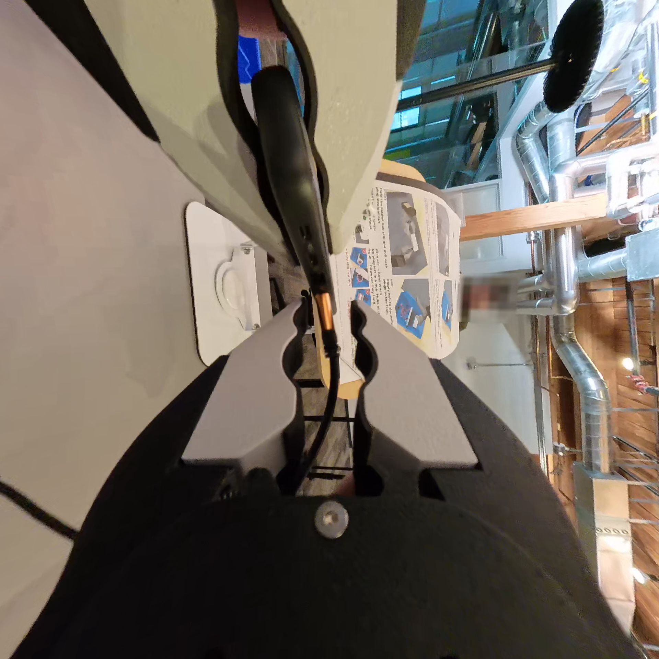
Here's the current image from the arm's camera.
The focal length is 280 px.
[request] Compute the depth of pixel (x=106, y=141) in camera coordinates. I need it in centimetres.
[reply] 26.4 centimetres, roughly.
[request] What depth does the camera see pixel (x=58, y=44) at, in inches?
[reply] 9.1 inches.
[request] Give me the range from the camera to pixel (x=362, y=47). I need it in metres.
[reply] Maybe 0.065 metres.
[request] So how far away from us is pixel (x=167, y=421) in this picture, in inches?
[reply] Roughly 2.8 inches.
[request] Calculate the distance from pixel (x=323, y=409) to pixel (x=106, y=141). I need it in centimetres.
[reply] About 350.0 centimetres.
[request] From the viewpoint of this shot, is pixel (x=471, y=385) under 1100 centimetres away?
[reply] Yes.
